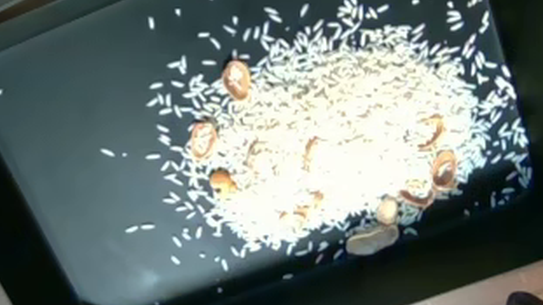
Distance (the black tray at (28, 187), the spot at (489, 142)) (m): 0.235
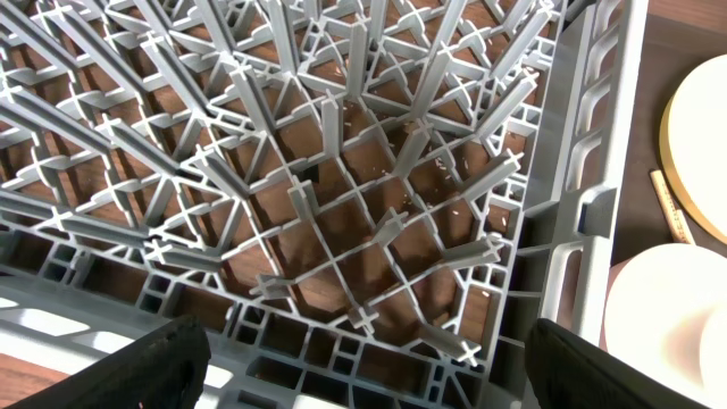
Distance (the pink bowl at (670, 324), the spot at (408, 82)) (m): 0.241
